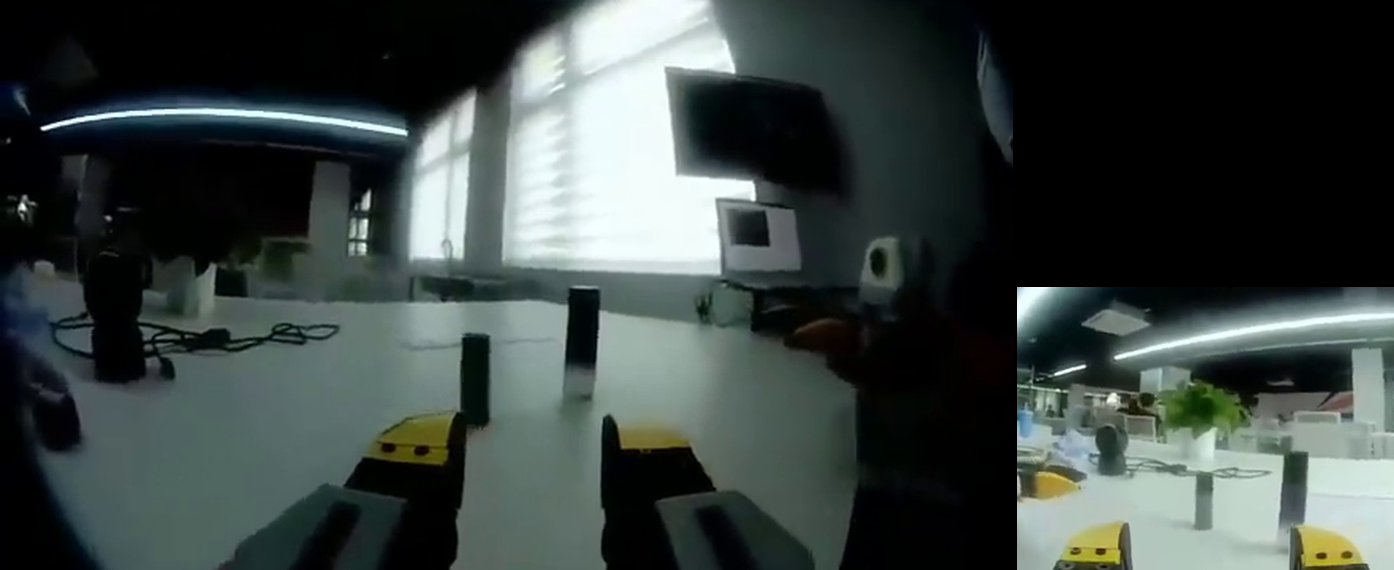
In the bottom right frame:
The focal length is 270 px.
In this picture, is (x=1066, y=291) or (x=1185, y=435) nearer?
(x=1185, y=435)

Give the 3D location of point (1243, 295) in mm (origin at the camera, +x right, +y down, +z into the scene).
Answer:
(499, -1761, 3191)

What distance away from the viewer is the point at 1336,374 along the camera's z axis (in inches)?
181.93

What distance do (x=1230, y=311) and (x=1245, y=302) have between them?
13.13 inches

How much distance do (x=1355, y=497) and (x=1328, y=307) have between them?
3595 mm

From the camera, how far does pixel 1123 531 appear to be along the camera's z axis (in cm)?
10.3

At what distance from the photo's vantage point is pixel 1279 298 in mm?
3188

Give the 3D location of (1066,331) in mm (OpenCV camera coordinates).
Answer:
(-2593, -1704, 4193)

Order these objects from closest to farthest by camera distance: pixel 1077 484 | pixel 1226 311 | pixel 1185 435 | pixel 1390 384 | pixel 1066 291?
pixel 1077 484
pixel 1185 435
pixel 1066 291
pixel 1226 311
pixel 1390 384

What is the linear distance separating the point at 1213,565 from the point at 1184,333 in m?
4.572

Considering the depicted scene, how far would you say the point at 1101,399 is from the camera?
513.3 cm

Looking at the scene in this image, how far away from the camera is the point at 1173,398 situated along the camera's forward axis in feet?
3.412

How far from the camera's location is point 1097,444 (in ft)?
2.288

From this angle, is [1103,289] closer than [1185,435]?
No

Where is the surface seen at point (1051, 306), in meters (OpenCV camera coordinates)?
(-2.446, -1.814, 3.327)

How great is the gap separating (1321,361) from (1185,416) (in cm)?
451.7

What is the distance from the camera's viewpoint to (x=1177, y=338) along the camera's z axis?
179.28 inches

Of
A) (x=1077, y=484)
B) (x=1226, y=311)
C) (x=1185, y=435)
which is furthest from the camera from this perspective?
(x=1226, y=311)

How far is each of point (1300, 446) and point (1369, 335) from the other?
3.719m

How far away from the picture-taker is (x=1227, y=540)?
33.6cm

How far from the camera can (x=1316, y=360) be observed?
472.3 centimetres

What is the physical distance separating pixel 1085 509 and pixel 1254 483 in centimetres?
41.3

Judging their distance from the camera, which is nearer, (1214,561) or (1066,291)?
(1214,561)
